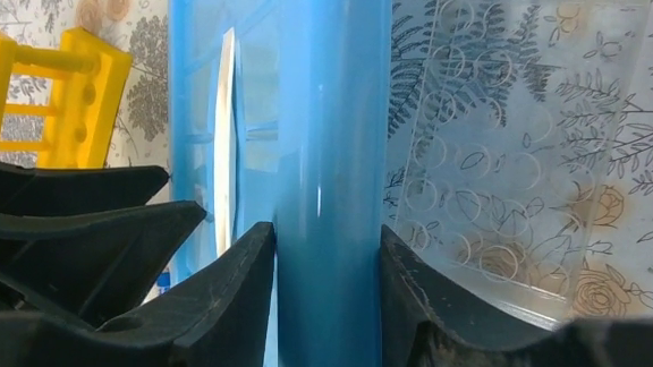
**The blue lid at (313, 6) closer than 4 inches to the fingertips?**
Yes.

